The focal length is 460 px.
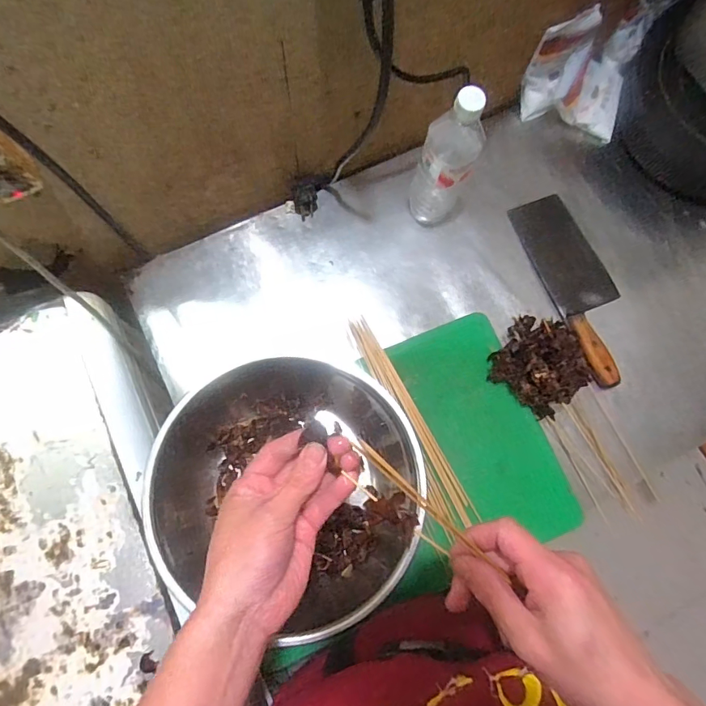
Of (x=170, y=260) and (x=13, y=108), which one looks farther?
(x=170, y=260)

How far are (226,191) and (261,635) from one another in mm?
556

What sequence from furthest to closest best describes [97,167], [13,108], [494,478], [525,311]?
[525,311] > [494,478] > [97,167] > [13,108]

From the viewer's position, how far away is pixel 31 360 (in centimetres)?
58.4

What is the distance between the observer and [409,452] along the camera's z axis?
1.721 ft

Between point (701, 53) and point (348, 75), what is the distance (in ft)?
1.67

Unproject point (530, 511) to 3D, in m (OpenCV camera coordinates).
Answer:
(0.233, 0.208, 0.608)

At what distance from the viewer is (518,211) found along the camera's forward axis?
74.3cm

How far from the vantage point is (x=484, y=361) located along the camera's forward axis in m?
0.66

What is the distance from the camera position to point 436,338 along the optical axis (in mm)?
670

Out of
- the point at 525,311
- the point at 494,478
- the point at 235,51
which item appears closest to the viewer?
the point at 235,51

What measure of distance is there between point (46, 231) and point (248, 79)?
303 millimetres

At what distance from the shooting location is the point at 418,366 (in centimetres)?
66.1

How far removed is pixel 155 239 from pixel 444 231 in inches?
17.25

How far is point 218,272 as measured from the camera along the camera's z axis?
2.311ft

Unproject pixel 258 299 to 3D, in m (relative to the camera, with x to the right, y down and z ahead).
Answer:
(-0.144, -0.082, 0.707)

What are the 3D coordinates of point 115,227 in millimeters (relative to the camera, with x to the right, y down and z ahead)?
(-316, -166, 616)

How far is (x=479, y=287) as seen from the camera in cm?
71.1

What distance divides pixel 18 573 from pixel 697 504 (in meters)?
1.72

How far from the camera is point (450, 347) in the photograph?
66.7 centimetres

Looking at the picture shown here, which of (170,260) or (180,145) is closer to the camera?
(180,145)

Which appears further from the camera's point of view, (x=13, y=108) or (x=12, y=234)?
(x=12, y=234)

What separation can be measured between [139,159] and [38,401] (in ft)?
1.05
